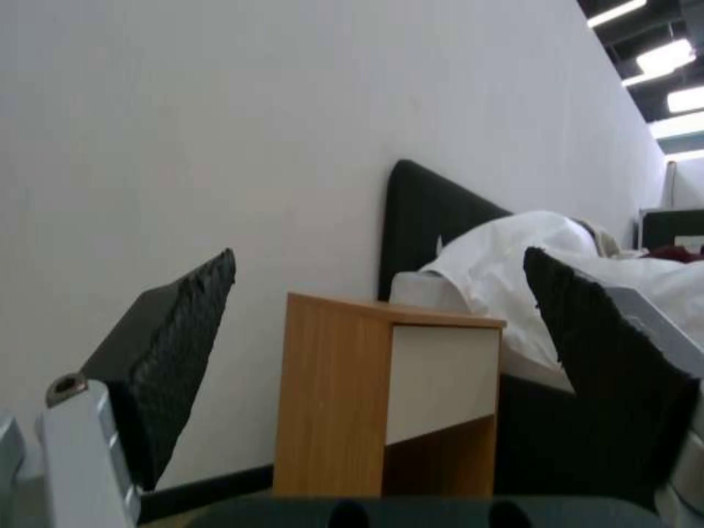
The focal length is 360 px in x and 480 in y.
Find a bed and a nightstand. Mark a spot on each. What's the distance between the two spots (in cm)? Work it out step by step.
Bed: at (595, 265), depth ≈ 76.6 cm
Nightstand: at (388, 397), depth ≈ 54.5 cm
Difference in the image plane ≈ 49.3 cm
Depth difference = 76.6 - 54.5 = 22.1 cm
Total distance = √(difference in the image plane² + depth difference²) = √(49.3² + 22.1²) = 54.0 cm
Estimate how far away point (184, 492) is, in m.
0.826
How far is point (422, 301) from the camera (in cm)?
95.8
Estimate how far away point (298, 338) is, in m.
0.712
